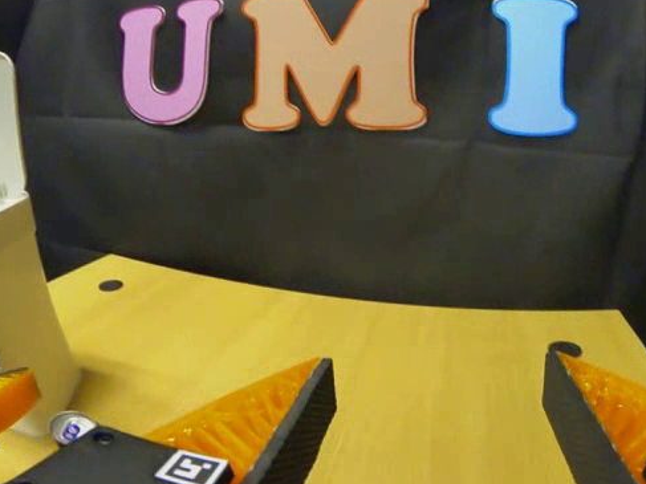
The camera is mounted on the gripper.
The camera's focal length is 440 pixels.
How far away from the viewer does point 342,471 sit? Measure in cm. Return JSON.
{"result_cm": 40.9}

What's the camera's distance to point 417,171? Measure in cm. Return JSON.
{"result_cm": 73.0}

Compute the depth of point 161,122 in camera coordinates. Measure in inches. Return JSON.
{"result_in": 32.7}

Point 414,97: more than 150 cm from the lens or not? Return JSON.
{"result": false}

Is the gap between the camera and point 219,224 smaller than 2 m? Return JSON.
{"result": true}

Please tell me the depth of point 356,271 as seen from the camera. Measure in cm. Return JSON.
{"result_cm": 82.9}

